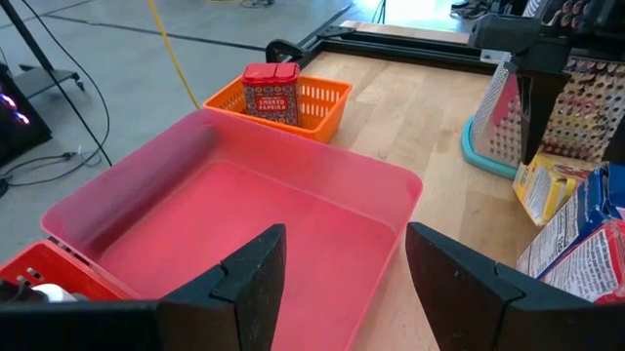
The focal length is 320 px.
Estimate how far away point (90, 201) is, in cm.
26.8
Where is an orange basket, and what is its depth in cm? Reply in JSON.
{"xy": [324, 93], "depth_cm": 40.7}
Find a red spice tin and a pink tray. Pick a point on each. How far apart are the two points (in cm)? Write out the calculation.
Red spice tin: pixel (270, 78), depth ~ 36.0 cm
Pink tray: pixel (229, 176), depth ~ 36.2 cm
Gap in the image plane ~ 12.2 cm
Depth gap = 36.2 - 36.0 = 0.2 cm
Total distance = sqrt(gap in the image plane**2 + depth gap**2) = sqrt(12.2**2 + 0.2**2) = 12.2 cm
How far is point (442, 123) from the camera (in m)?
0.42
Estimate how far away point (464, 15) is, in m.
3.15
